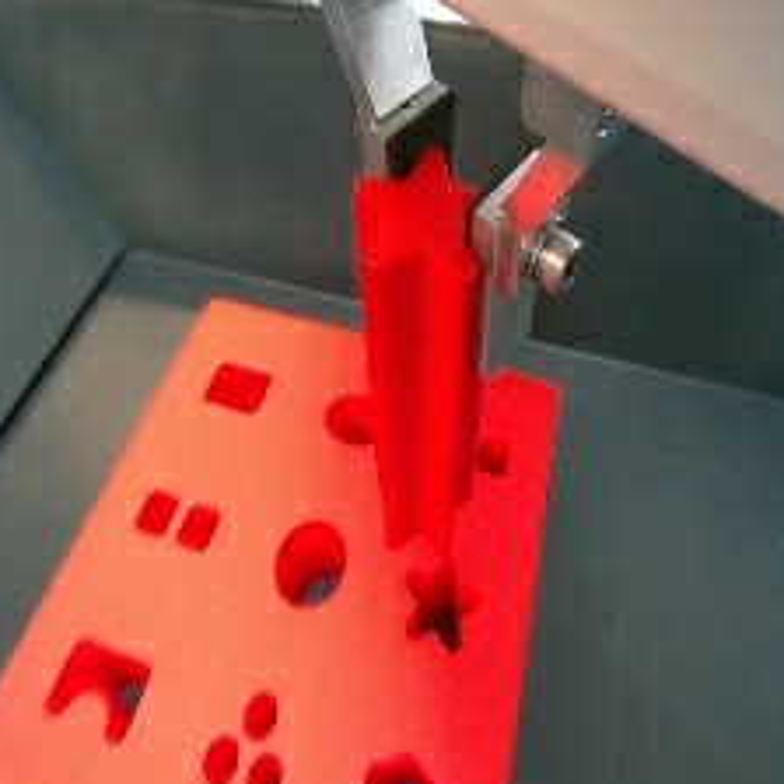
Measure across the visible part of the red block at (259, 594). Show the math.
Actual size ≈ 22.9 cm
Edge pixels: (61, 568), (526, 629)
Apparent size = √((526 - 61)² + (629 - 568)²) = 469 px
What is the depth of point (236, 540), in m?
0.276
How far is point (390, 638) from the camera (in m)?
0.251
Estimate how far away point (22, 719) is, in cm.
23.7
